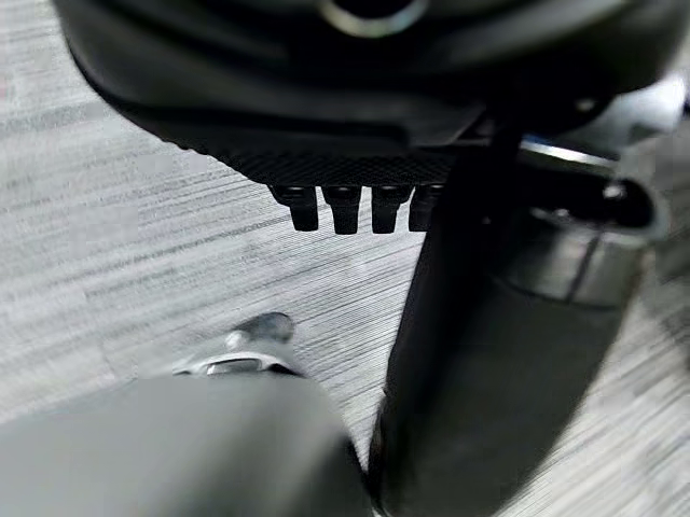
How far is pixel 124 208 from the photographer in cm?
54.0

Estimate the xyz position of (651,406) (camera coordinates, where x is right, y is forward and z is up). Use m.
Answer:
(0.671, 0.761, -0.309)

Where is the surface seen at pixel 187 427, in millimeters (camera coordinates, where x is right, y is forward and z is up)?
(-65, 121, -57)

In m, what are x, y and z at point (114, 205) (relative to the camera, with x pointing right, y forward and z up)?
(-0.408, 0.538, 0.113)

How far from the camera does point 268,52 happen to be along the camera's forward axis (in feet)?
0.137

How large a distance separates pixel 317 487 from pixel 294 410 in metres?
0.066

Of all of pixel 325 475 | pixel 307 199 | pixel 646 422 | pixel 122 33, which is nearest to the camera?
pixel 122 33

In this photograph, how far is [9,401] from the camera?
47.7 centimetres

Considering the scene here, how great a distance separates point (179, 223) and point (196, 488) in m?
0.547

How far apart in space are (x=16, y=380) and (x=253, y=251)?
39.6 cm

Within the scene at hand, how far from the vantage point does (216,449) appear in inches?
4.41

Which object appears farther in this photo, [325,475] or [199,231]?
[199,231]

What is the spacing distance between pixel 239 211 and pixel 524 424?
0.597 meters

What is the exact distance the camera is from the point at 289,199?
11.9 cm

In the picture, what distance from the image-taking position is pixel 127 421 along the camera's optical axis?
4.74 inches

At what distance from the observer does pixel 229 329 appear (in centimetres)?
54.8

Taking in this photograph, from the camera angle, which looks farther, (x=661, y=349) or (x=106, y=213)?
(x=661, y=349)

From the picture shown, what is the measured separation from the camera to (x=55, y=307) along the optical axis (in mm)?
504

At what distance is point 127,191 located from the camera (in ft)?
1.787

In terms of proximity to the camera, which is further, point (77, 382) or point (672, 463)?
point (672, 463)

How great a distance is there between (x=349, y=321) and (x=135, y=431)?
1.590ft

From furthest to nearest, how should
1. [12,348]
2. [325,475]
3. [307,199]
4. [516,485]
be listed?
[12,348], [307,199], [325,475], [516,485]

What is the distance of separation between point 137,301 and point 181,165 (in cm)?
24.2
